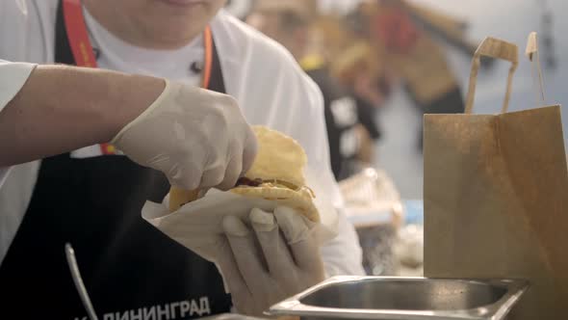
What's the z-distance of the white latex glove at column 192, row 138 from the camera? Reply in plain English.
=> The distance between the lens and the white latex glove at column 192, row 138 is 80.7 cm.
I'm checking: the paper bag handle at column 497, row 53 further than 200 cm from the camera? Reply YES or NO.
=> NO
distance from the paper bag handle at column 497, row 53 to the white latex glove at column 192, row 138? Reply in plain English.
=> distance from the paper bag handle at column 497, row 53 to the white latex glove at column 192, row 138 is roughly 25.8 cm
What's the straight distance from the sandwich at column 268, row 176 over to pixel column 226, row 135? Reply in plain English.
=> The distance from the sandwich at column 268, row 176 to pixel column 226, row 135 is 9.2 cm.
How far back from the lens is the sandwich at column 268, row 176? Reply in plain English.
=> The camera is separated from the sandwich at column 268, row 176 by 89.9 cm.
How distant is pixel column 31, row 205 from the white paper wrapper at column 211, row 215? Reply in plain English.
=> The white paper wrapper at column 211, row 215 and pixel column 31, row 205 sit about 22.1 cm from each other.
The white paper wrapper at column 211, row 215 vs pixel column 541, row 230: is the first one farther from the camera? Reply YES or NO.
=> YES
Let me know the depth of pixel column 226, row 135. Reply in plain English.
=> Pixel column 226, row 135 sits 82.1 cm from the camera.
